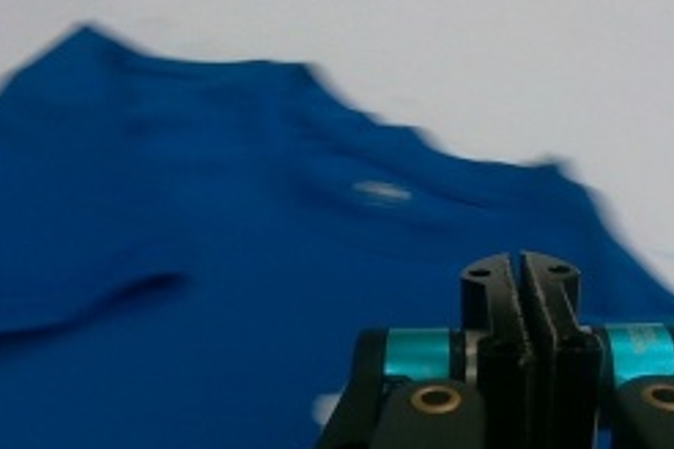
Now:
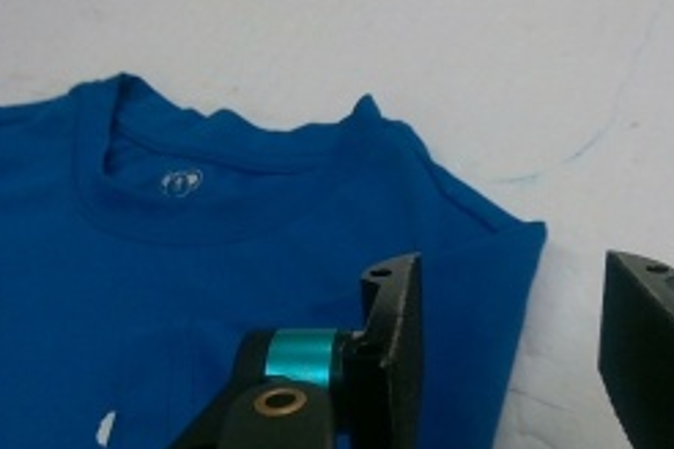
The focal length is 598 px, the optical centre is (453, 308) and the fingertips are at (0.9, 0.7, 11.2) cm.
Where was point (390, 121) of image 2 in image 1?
[574, 181]
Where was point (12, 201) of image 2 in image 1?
[198, 166]
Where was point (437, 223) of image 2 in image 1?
[627, 293]
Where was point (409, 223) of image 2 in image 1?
[597, 286]
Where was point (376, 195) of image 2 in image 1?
[565, 247]
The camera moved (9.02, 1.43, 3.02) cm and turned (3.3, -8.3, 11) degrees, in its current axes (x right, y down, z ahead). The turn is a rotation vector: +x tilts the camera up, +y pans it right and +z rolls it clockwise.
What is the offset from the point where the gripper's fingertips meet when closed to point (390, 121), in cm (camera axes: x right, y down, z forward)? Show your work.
Match in image 1: (574, 181)
Lens distortion: small
Corrected for the turn = (574, 181) rotated by (-3.3, 8.3, -11) degrees = (641, 183)
Parallax in x = 641 - 390 = 251 px
Pixels from centre = 641 - 453 = 188 px
Depth = (focal length * move right - pixels from centre * move ahead) / parallax = (598 * 9.02 - 188 * 3.02) / 251 = (5393.96 - 567.76) / 251 = 4826.2 / 251 = 19.2 cm
Right of the camera = (x - centre x) * depth / focal length = (390 - 453) * 19.2 / 598 = -2.0 cm
Down from the camera = (y - centre y) * depth / focal length = (121 - 308) * 19.2 / 598 = -6.0 cm
Offset = (right, down, depth) - fingertips = (-2.0, -6.0, 19.2) - (0.9, 0.7, 11.2) = (-2.9, -6.7, 8.0) cm
Is that point where the fingertips would close? no
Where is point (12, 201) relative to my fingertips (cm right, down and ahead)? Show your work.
Match in image 1: (198, 166)
Lens distortion: small
Corrected for the turn = (198, 166) rotated by (-3.3, 8.3, -11) degrees = (279, 248)
Parallax in x = 279 - 12 = 267 px
Pixels from centre = 279 - 453 = -174 px
Depth = (focal length * move right - pixels from centre * move ahead) / parallax = (598 * 9.02 - (-174) * 3.02) / 267 = (5393.96 - (-525.48)) / 267 = 5919.44 / 267 = 22.2 cm
Right of the camera: about -16.6 cm
Down from the camera: about -4.0 cm
Offset = (right, down, depth) - fingertips = (-16.6, -4.0, 22.2) - (0.9, 0.7, 11.2) = (-17.5, -4.7, 11.0) cm
Is that point where the fingertips would close? no
